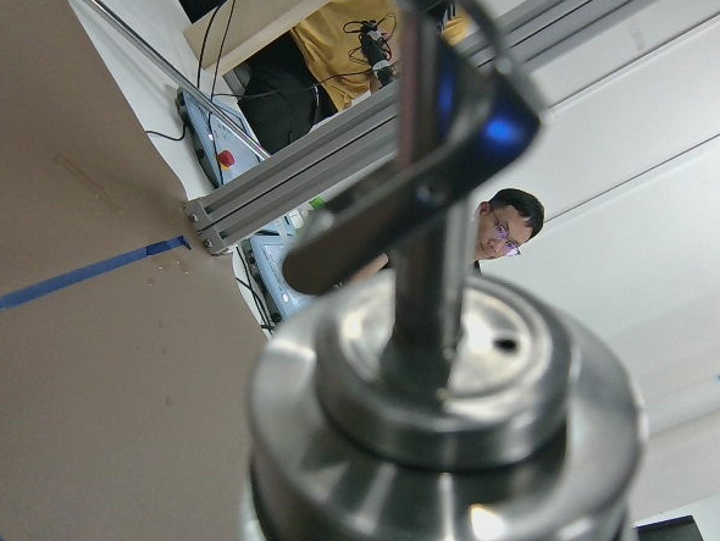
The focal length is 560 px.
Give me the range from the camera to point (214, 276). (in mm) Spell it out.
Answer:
Six hundred thirty-six millimetres.
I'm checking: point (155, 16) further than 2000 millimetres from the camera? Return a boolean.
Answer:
False
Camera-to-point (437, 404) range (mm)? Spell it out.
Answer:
One hundred ten millimetres.
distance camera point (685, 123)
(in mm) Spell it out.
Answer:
Two thousand three hundred eighteen millimetres.
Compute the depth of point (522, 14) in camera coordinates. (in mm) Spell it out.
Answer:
Five hundred thirty-six millimetres.
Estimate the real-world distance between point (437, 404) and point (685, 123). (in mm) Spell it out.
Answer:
Two thousand six hundred forty-eight millimetres.
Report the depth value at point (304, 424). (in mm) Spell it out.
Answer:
One hundred twenty millimetres.
